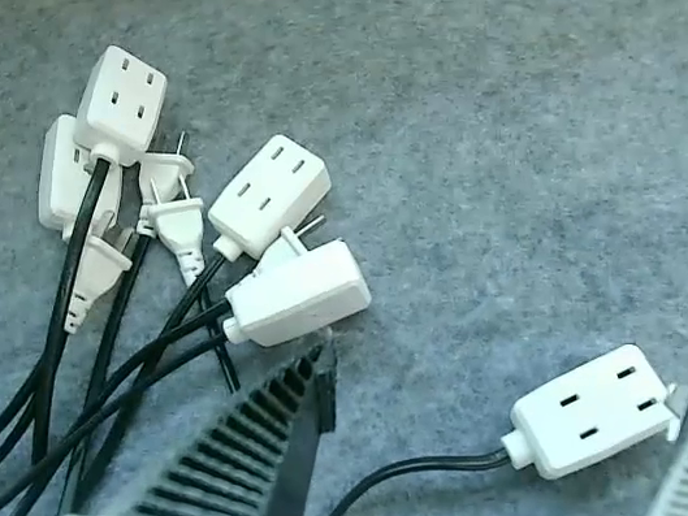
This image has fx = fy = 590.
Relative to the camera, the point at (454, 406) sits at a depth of 233 millimetres.
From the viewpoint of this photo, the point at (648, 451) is 212 millimetres away.
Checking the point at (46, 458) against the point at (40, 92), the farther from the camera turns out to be the point at (40, 92).
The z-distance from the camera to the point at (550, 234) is 264 millimetres.
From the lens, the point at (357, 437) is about 234 millimetres away.
